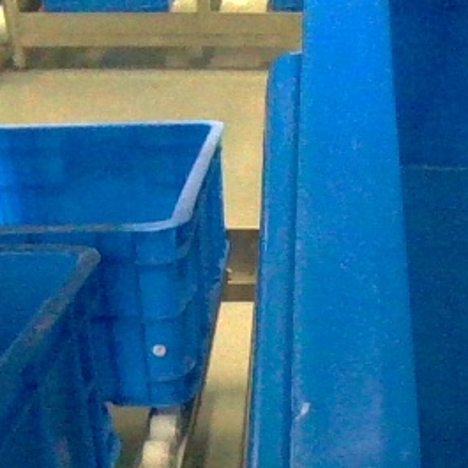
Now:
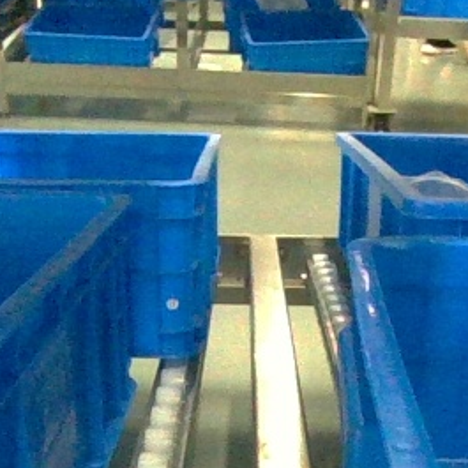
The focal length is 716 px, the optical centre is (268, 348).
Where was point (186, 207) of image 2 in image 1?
[166, 250]
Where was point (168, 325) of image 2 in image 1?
[156, 373]
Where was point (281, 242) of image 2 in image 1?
hidden
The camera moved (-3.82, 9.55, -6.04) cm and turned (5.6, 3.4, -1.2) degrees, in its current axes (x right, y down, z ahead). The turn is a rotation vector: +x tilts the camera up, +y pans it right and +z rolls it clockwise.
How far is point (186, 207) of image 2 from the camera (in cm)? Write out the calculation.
Same point in image 1: (166, 250)
Lens distortion: small
Corrected for the turn = (166, 250) rotated by (-5.6, -3.4, 1.2) degrees = (125, 317)
Disparity in y = 317 - 207 = 110 px
Pixels from centre = 317 - 348 = -31 px
Depth = (focal length * move down - pixels from centre * move ahead) / disparity = (716 * 9.55 - (-31) * (-6.04)) / 110 = (6837.8 - 187.24) / 110 = 6650.56 / 110 = 60.5 cm
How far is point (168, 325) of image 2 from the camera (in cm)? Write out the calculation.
Same point in image 1: (156, 373)
Lens distortion: small
Corrected for the turn = (156, 373) rotated by (-5.6, -3.4, 1.2) degrees = (110, 441)
Disparity in y = 441 - 325 = 116 px
Pixels from centre = 441 - 348 = 93 px
Depth = (focal length * move down - pixels from centre * move ahead) / disparity = (716 * 9.55 - 93 * (-6.04)) / 116 = (6837.8 - (-561.72)) / 116 = 7399.52 / 116 = 63.8 cm
